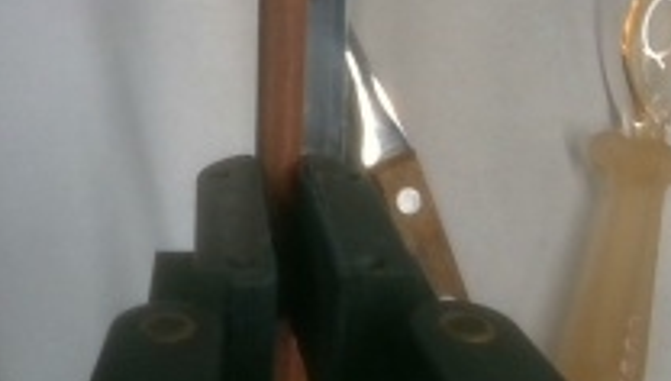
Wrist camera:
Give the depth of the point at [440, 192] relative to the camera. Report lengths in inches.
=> About 7.1in
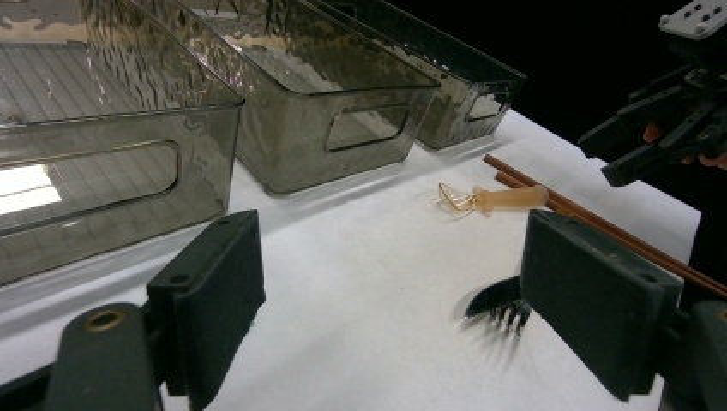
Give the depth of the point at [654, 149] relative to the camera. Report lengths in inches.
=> About 11.7in
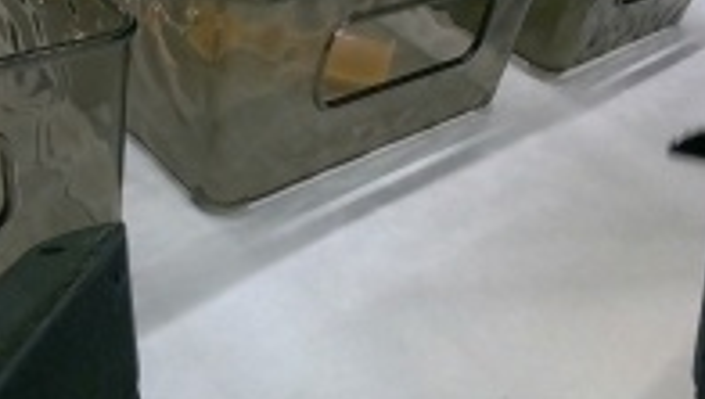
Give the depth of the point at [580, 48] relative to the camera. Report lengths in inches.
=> About 14.4in
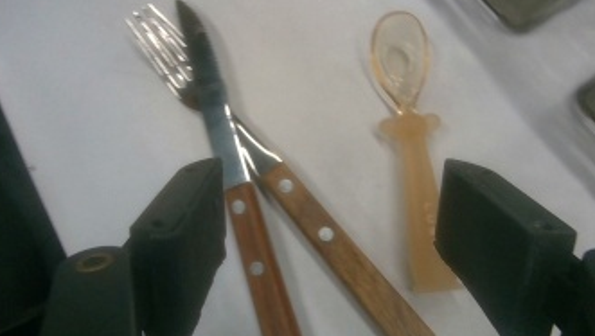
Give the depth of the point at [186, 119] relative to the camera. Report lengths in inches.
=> About 7.6in
